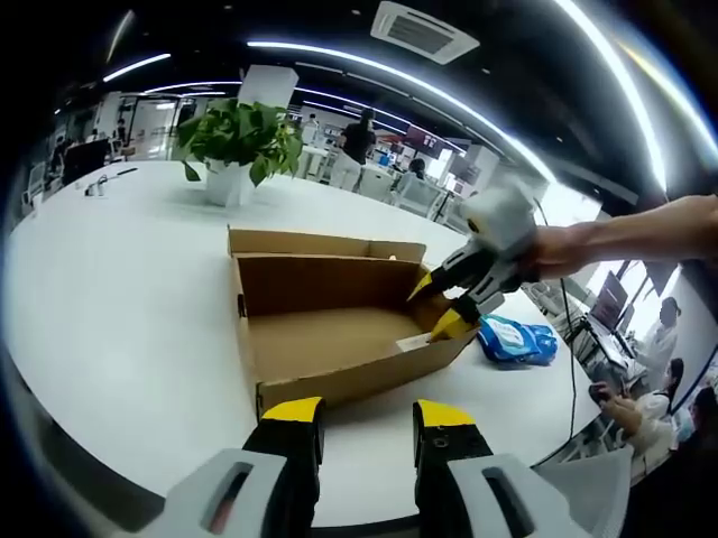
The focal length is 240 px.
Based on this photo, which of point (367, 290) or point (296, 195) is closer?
point (367, 290)

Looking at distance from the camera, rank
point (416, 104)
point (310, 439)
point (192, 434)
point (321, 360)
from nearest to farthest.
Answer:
point (310, 439) < point (192, 434) < point (321, 360) < point (416, 104)

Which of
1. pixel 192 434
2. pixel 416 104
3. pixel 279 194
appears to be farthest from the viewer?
pixel 416 104

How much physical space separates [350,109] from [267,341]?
239.26 inches

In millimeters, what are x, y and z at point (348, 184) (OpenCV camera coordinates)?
(-255, -1289, 2630)

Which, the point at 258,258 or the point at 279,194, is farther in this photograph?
the point at 279,194

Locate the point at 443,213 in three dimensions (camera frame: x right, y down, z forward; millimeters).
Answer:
(1083, -1144, 3213)

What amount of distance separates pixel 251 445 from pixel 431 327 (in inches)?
13.56

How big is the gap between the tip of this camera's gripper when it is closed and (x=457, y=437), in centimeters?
6.4

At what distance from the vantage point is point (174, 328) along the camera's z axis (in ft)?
0.694

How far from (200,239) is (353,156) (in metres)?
2.485

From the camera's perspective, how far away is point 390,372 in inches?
8.98

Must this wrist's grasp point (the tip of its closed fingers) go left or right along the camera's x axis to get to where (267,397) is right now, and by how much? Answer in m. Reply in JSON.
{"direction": "left", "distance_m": 0.070}

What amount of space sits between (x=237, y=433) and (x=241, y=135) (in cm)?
49.9

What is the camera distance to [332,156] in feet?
8.169

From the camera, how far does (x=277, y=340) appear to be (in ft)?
0.880

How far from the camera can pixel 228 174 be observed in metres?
0.446

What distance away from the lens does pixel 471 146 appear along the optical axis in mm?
4399

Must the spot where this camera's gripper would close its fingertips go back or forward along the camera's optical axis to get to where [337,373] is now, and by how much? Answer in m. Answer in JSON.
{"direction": "forward", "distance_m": 0.047}

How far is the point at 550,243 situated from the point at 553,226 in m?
0.028

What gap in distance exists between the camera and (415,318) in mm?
399

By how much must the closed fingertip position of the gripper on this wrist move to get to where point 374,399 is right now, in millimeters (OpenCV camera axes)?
(8, 75, 130)

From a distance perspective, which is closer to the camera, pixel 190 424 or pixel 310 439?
pixel 310 439

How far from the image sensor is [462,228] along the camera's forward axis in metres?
3.052

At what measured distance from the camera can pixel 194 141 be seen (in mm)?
348

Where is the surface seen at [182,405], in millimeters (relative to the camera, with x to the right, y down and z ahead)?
(-181, 110, 155)

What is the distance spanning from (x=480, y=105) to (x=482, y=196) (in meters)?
4.486
